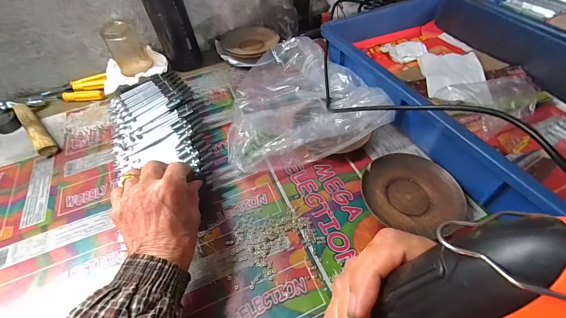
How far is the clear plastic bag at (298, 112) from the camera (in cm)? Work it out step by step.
Opposite edges: (232, 112), (395, 112)
Actual size parallel to the image plane ~ 25.9 cm
Size in the image = 395 - 232 = 163 px
Focal length ~ 270 px
Distance from the camera = focal length * actual size / size in the image = 270 * 25.9 / 163 = 42.9 cm
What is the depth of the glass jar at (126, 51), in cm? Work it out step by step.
Opposite edges: (111, 20), (139, 73)
Actual size parallel to the image plane ~ 10.7 cm
Size in the image = sqrt((139 - 111)**2 + (73 - 20)**2) = 60 px
Distance from the camera = focal length * actual size / size in the image = 270 * 10.7 / 60 = 48.1 cm
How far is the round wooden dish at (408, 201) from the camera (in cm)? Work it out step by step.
Opposite edges: (362, 195), (465, 196)
Actual size parallel to the image plane ~ 12.8 cm
Size in the image = sqrt((465 - 362)**2 + (196 - 195)**2) = 103 px
Distance from the camera = focal length * actual size / size in the image = 270 * 12.8 / 103 = 33.6 cm
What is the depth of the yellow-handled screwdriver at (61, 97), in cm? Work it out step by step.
Opposite edges: (27, 100), (104, 94)
Actual size parallel to the image plane ~ 14.1 cm
Size in the image = sqrt((104 - 27)**2 + (100 - 94)**2) = 77 px
Distance from the camera = focal length * actual size / size in the image = 270 * 14.1 / 77 = 49.4 cm
